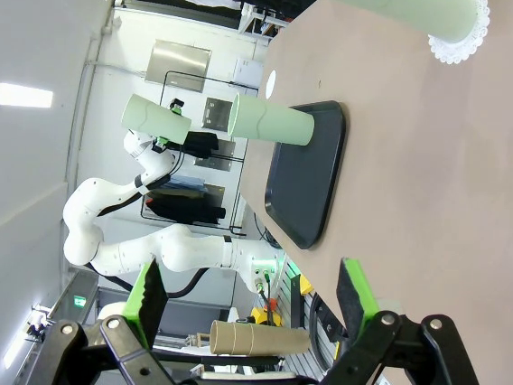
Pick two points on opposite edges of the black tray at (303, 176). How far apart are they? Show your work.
True size: about 26.7 cm
Opposite edges: (288, 235), (321, 102)
Apparent size = sqrt((321 - 288)^2 + (235 - 102)^2) = 137 px
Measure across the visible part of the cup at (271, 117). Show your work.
True size: about 7.1 cm
Opposite edges: (268, 140), (274, 104)
Apparent size = sqrt((274 - 268)^2 + (140 - 104)^2) = 36 px
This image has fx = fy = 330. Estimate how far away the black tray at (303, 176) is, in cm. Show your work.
Distance = focal length * true size / apparent size = 330 * 26.7 / 137 = 64.3 cm
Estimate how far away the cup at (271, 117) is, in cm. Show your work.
Distance = focal length * true size / apparent size = 330 * 7.1 / 36 = 65.1 cm
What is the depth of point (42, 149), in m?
3.055
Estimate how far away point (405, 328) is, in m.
0.090
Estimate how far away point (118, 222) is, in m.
4.318
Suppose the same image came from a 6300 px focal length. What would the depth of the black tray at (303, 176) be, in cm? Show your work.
Distance = focal length * true size / apparent size = 6300 * 26.7 / 137 = 1227.8 cm
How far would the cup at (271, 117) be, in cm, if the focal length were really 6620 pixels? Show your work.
Distance = focal length * true size / apparent size = 6620 * 7.1 / 36 = 1305.6 cm
